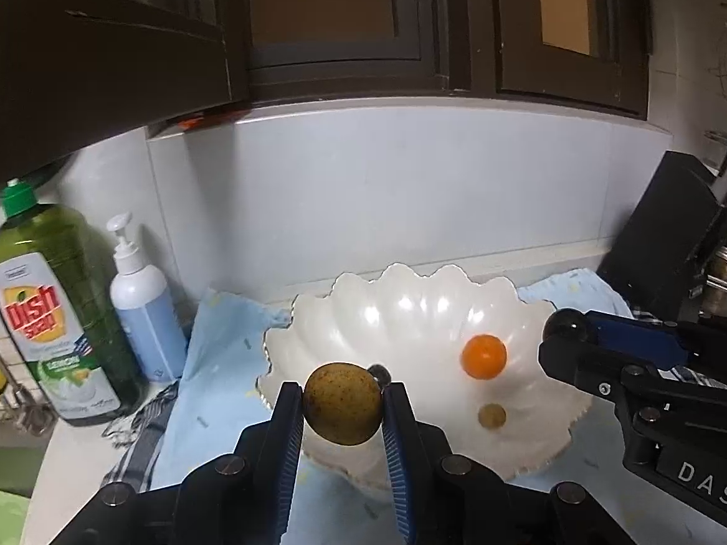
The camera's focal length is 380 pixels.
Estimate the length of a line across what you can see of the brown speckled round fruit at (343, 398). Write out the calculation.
True size ≈ 2.6 cm
Edges: (336, 443), (350, 363)
Apparent size = sqrt((350 - 336)^2 + (443 - 363)^2) = 81 px
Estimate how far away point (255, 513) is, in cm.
6.6
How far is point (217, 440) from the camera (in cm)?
31.4
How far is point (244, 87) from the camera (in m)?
0.33
